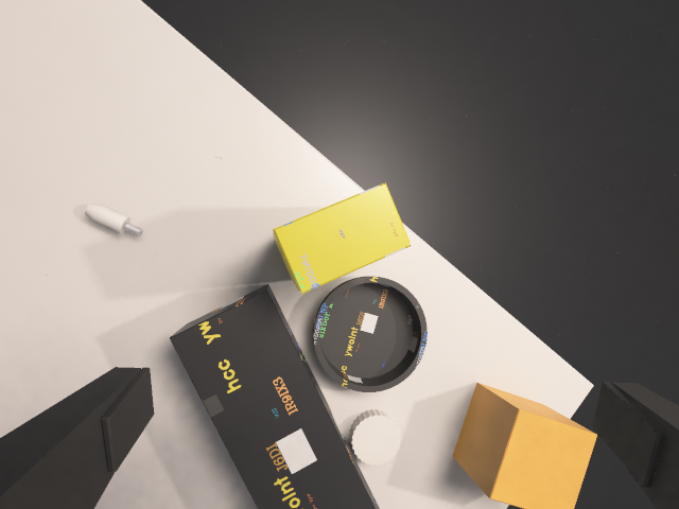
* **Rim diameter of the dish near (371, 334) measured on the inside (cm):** 7
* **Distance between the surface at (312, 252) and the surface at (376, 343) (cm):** 14
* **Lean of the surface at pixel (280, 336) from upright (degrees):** 90
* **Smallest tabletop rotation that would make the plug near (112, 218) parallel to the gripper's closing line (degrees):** 24
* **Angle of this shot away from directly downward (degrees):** 8
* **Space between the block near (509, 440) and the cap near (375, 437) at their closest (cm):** 5
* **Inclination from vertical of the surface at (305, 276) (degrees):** 90
